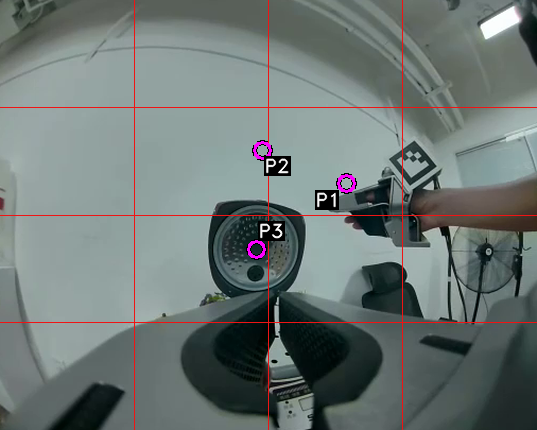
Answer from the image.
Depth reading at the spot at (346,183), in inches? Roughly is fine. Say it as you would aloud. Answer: thirty-four inches
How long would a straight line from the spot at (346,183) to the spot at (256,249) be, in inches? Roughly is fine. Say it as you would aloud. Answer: twenty-eight inches
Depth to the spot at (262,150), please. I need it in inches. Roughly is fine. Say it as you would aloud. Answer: twenty-nine inches
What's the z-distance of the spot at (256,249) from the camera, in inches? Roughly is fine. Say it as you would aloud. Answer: seventeen inches
